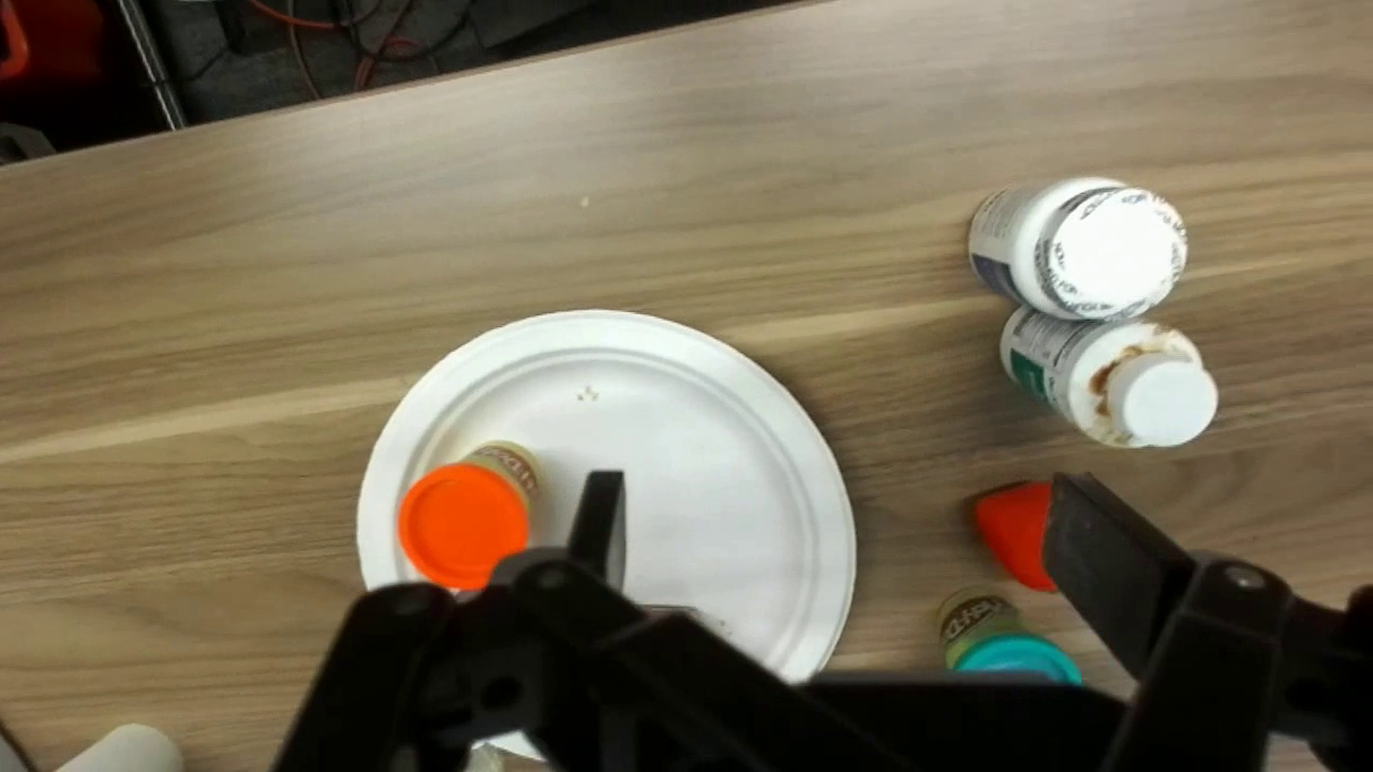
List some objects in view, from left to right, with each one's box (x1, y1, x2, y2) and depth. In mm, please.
white plate: [357, 311, 855, 681], 354 mm
orange lid container: [398, 442, 542, 590], 309 mm
teal lid container: [939, 588, 1081, 684], 319 mm
white bottle: [969, 178, 1187, 320], 237 mm
white bottle: [1001, 308, 1219, 447], 233 mm

